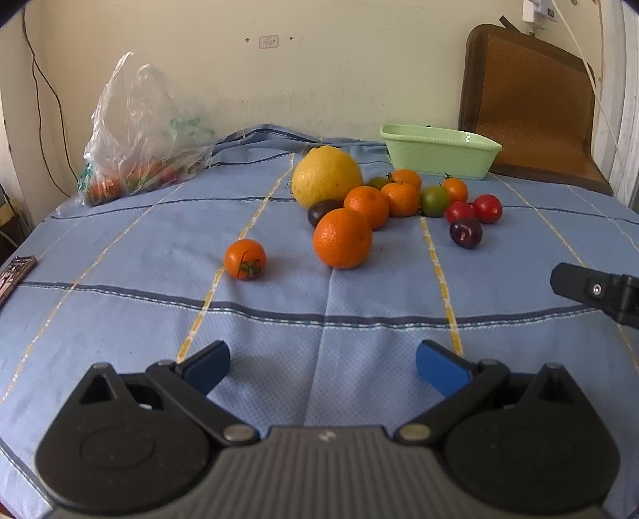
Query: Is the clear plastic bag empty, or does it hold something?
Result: The clear plastic bag holds some reddish items.
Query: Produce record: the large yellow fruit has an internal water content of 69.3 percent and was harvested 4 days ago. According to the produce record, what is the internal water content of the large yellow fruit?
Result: The internal water content of the large yellow fruit is 69.3 percent.
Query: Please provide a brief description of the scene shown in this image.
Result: A black gripper faces a surface covered with a blue cloth, on which lie assorted fruits and vegetables, a light green plastic container and a clear plastic bag.
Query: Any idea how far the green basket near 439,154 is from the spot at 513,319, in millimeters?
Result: Just about 255 millimeters.
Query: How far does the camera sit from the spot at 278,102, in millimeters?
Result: Its depth is about 453 millimeters.
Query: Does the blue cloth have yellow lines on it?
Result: Yes, the blue cloth has yellow lines on it.
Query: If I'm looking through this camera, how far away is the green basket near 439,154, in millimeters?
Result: Roughly 336 millimeters.
